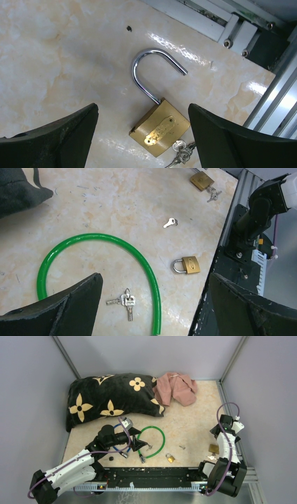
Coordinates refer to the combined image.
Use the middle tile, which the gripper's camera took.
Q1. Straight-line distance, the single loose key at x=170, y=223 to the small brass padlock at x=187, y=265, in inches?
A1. 4.4 inches

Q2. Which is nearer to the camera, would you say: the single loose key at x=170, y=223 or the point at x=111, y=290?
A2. the point at x=111, y=290

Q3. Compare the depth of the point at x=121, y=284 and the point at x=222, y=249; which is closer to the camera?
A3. the point at x=121, y=284

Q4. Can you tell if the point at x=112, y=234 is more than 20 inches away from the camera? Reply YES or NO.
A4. NO

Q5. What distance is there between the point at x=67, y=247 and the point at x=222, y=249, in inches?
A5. 13.2 inches

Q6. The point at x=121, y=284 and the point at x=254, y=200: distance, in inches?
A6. 12.7 inches

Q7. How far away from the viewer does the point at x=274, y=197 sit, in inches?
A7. 13.6 inches

